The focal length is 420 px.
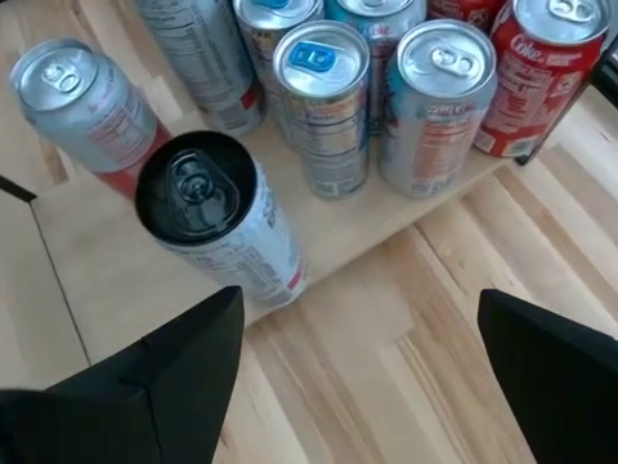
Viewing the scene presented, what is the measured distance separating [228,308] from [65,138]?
233 mm

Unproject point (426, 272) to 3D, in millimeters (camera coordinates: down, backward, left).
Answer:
(35, -355, -102)

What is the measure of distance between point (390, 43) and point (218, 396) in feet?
0.76

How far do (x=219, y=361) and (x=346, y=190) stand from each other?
0.805 feet

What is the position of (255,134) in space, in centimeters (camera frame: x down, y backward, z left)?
(-8.6, -37.1, 4.6)

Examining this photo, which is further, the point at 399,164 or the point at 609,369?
the point at 399,164

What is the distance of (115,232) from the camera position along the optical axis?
1.169 feet

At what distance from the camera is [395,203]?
13.09 inches

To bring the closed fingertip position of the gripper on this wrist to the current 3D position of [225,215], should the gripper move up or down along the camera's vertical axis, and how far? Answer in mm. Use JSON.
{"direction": "up", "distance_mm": 25}

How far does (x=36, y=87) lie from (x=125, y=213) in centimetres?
12.6

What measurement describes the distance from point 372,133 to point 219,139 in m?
0.17

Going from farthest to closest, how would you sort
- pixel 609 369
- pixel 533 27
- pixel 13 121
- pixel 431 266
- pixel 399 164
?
1. pixel 13 121
2. pixel 431 266
3. pixel 399 164
4. pixel 533 27
5. pixel 609 369

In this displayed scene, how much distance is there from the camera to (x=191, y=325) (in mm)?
81

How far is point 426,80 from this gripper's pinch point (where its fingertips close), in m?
0.16

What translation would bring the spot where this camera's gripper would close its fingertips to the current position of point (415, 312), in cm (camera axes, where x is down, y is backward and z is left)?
(4.9, -23.7, -7.3)

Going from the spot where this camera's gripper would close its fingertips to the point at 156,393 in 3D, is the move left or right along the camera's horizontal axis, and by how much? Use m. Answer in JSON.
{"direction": "left", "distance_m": 0.039}

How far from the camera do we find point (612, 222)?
0.35 meters

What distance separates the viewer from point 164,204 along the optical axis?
0.597 ft

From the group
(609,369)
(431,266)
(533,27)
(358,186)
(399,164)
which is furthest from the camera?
(431,266)

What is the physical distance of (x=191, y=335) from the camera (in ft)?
0.25

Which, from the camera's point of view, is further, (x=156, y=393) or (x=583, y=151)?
(x=583, y=151)

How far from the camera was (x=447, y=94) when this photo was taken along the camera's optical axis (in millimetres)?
219

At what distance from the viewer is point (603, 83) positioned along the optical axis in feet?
1.26

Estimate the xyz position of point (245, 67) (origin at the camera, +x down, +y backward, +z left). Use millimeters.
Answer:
(-121, -308, 46)

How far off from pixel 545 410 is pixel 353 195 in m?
0.27

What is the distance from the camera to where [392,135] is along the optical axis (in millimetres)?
268
